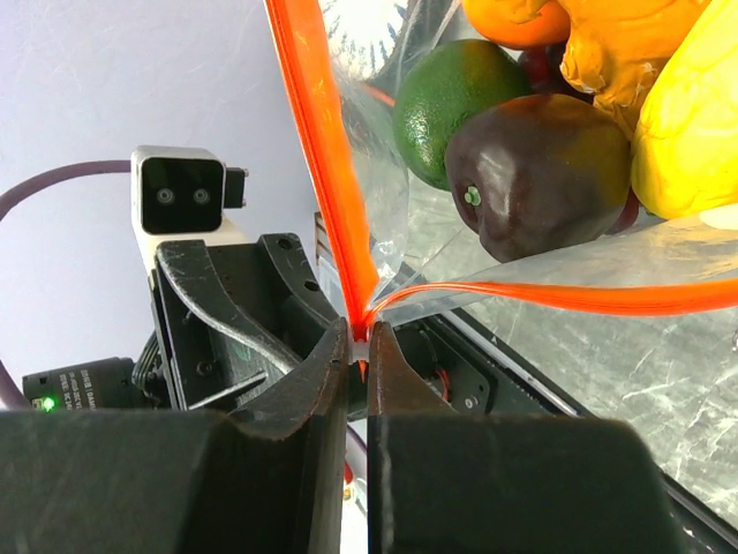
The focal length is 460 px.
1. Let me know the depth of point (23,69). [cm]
44.8 centimeters
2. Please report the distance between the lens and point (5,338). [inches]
22.5 inches
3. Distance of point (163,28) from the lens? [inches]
19.2 inches
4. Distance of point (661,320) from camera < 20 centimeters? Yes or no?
No
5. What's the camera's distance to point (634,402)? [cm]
30.8 centimeters
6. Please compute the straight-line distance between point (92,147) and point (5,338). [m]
0.280 meters
